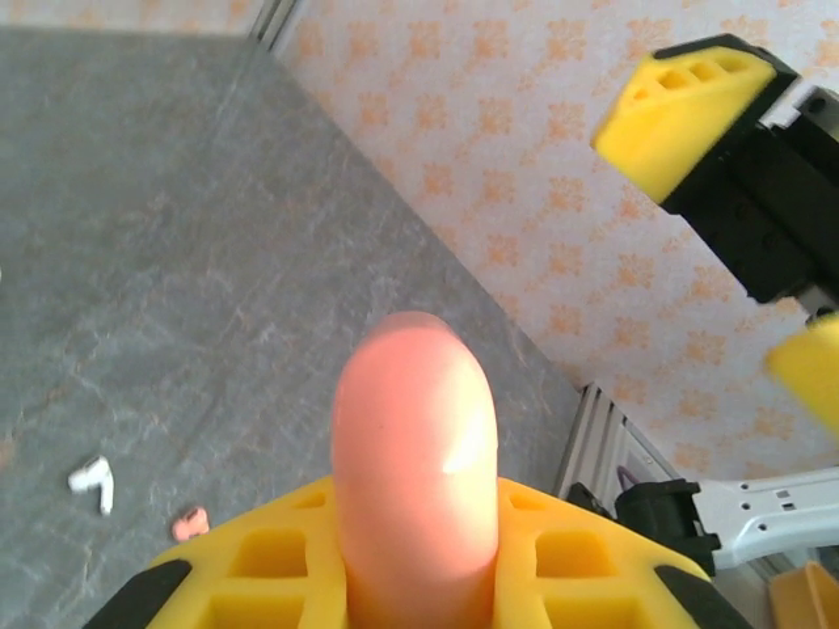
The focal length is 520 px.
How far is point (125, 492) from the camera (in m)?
0.322
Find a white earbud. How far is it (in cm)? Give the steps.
Pixel: (95, 475)
Opposite edges: (82, 468), (112, 499)
Span in pixels = sqrt((112 - 82)^2 + (499 - 468)^2) = 43 px
Physical span ≈ 2.6 cm
Depth = focal length * physical span / span in pixels = 520 * 2.6 / 43 = 31.4 cm
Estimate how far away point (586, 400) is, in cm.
75.2
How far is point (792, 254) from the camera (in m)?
0.188
